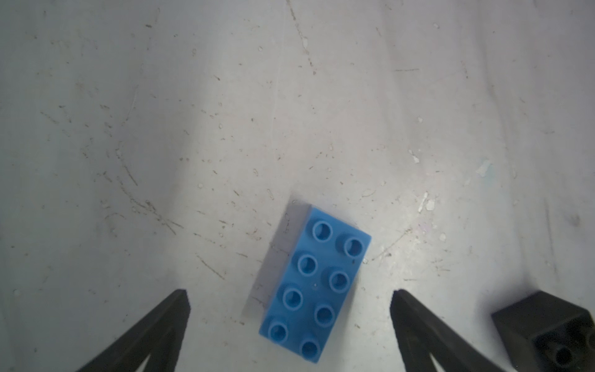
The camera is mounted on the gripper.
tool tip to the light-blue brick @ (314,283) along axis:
0.009 m
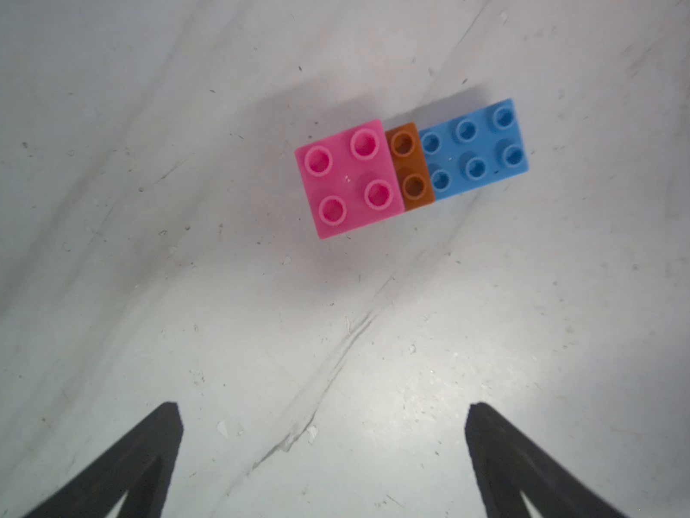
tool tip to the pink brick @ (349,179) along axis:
0.040 m
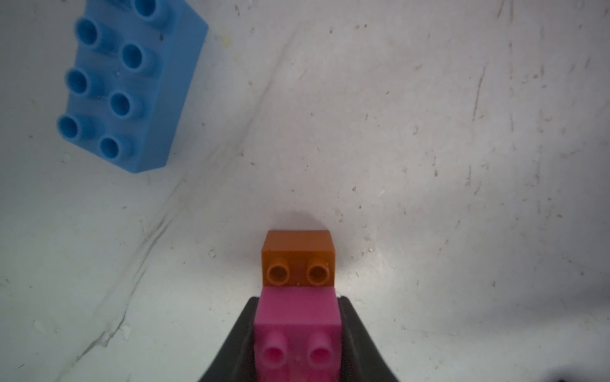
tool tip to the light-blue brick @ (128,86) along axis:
0.024 m
